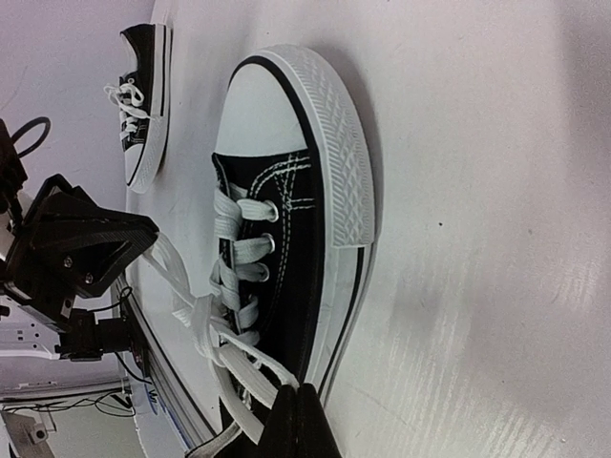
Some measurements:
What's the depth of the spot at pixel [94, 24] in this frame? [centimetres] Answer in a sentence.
The z-distance from the camera to the spot at pixel [94, 24] is 50.6 centimetres.
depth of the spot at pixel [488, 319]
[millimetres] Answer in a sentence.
The spot at pixel [488, 319] appears at a camera distance of 94 millimetres.
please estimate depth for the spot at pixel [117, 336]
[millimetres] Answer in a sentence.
Along the camera's viewing axis, the spot at pixel [117, 336] is 494 millimetres out.
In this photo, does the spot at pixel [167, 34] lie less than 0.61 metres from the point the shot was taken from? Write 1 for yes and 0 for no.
1
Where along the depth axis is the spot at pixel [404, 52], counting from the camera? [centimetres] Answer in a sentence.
The spot at pixel [404, 52] lies at roughly 11.7 centimetres from the camera.
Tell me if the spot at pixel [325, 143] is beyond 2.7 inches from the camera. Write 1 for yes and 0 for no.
1
